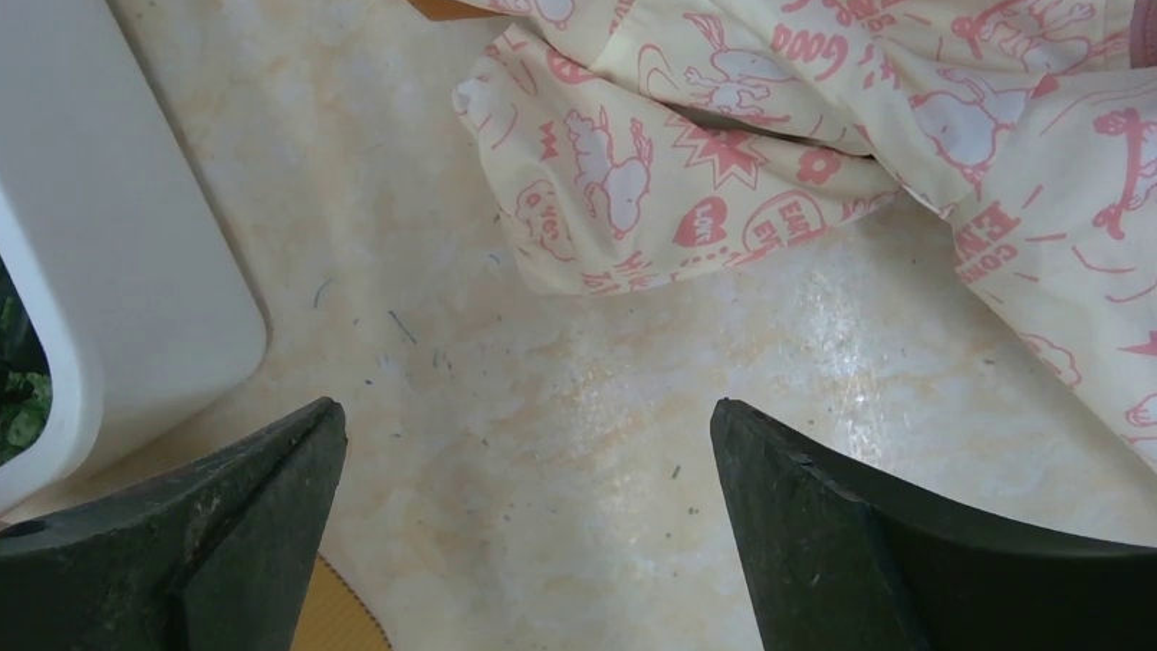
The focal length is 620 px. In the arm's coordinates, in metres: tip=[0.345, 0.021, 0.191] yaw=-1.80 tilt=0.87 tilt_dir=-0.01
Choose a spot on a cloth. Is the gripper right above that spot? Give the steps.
Cloth: pixel (723, 109)
Spot straight below the gripper: (624, 356)
Gap right in the image ≈ 0.047 m
Gap up in the image ≈ 0.104 m
Image right, in the arm's axes = (cos(yaw), sin(yaw)) = (cos(-1.80), sin(-1.80)) = (-0.227, -0.974)
Image up, in the arm's axes = (-sin(yaw), cos(yaw)) = (0.974, -0.227)
Move = gap right × image right + gap up × image up = 0.047 × (-0.227, -0.974) + 0.104 × (0.974, -0.227) = (0.091, -0.069) m
Target = tip + move = (0.345, 0.021) + (0.091, -0.069) = (0.436, -0.048) m
Distance to move = √(0.091² + (-0.069)²) = 0.114 m
Lined up (within 0.02 m)? 0.114 ≥ 0.02, so no
